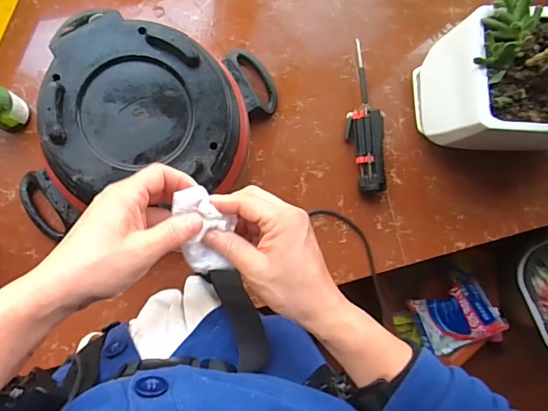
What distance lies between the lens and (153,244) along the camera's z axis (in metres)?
0.309

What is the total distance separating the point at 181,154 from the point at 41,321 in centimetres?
19.1

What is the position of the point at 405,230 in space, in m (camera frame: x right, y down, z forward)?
(0.192, 0.036, 0.635)

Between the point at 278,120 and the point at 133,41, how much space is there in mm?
249

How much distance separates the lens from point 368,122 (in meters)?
0.585

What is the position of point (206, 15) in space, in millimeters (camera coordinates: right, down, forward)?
(-94, -265, 592)

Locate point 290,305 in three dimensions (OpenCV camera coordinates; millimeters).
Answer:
(12, 78, 333)

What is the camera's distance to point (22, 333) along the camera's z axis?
272 millimetres

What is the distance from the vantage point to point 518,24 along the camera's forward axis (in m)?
0.462

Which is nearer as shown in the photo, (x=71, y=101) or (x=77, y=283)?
(x=77, y=283)

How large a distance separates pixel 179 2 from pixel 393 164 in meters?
0.381

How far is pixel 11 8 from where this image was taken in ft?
1.767

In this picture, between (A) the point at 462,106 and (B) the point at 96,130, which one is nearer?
(B) the point at 96,130

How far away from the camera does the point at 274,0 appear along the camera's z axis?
0.604 m

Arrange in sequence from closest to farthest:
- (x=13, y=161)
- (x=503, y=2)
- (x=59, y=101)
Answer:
(x=59, y=101)
(x=503, y=2)
(x=13, y=161)

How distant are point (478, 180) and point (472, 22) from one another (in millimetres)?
258

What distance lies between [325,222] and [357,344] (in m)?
0.297

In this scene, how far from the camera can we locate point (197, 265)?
0.360 meters

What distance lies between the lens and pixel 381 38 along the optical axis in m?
0.637

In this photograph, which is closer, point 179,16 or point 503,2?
point 503,2

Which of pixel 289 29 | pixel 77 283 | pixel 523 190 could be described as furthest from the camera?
pixel 523 190

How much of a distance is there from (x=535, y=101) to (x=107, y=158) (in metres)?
0.477

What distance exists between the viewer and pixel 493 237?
655mm
